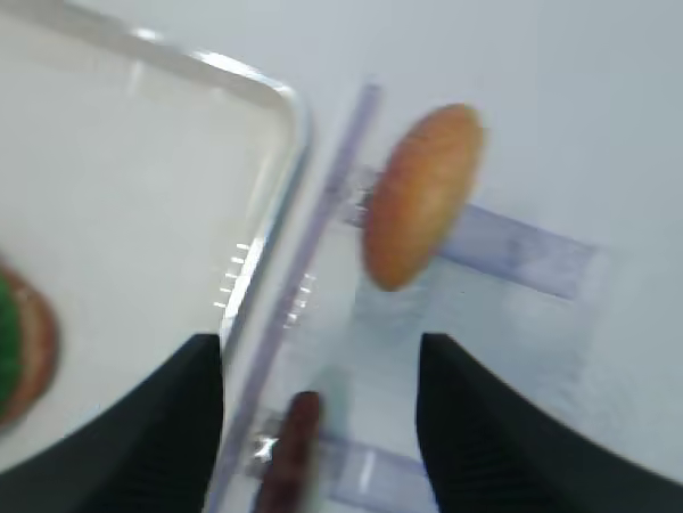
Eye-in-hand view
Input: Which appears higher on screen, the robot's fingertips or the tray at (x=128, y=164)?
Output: The tray at (x=128, y=164)
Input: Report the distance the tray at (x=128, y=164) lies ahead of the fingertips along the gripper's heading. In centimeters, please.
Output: Around 20.7 centimeters
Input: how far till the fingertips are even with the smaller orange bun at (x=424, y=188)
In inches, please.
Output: Around 4.7 inches
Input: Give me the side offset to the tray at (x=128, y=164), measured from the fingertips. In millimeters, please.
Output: 107 millimeters to the left
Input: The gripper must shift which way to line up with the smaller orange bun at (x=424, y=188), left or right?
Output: Right
